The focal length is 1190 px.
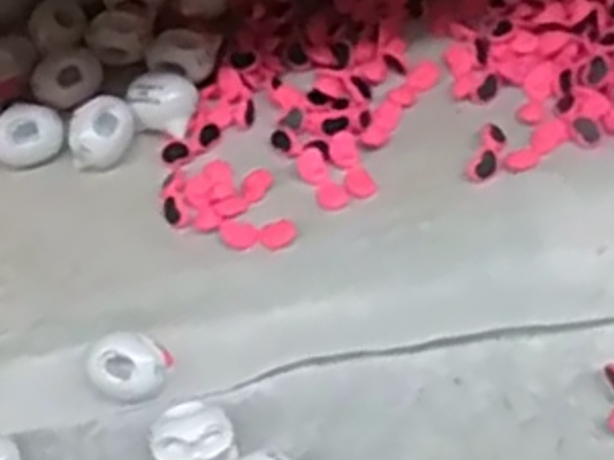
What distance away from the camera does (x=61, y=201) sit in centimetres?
41.3

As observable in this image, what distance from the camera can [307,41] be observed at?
1.458ft

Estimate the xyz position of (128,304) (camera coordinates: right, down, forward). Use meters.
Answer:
(-0.059, 0.025, 0.390)

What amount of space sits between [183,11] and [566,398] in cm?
19.4

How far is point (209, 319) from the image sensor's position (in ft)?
1.28

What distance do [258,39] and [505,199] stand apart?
10.8cm

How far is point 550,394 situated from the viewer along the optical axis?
1.259 feet

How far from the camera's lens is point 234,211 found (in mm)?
403

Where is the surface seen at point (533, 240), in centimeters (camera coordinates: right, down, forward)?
(7.5, 0.3, 40.4)

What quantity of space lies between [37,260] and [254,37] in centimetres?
11.5

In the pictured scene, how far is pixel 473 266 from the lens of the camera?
1.314ft

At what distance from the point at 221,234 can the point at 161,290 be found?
0.092 feet

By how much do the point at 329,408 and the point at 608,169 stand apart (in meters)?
0.13

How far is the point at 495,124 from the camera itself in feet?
1.38

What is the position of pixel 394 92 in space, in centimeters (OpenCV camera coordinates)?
(3.1, -5.0, 43.1)

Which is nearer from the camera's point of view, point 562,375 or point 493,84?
point 562,375

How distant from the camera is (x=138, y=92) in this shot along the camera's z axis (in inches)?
16.42

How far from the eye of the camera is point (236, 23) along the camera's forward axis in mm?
438

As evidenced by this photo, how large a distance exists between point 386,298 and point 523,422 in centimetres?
5.8
